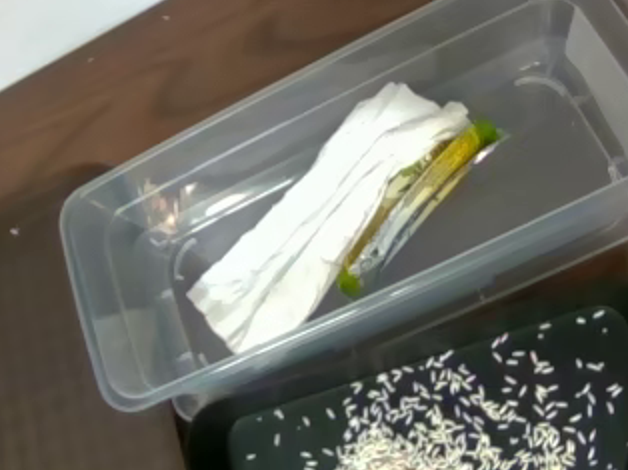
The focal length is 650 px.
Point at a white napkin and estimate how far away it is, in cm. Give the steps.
Position in the image: (257, 293)
Endpoints: (221, 334), (432, 102)
Size in pixels = √((432 - 221)² + (334 - 102)²) = 314 px
Physical size ≈ 19.5 cm
Distance = focal length × physical size / size in pixels = 650 × 19.5 / 314 = 40.4 cm
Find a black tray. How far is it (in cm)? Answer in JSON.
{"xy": [627, 335], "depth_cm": 35.9}
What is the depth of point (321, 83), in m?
0.367
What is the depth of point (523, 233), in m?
0.306
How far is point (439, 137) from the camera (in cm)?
38.6
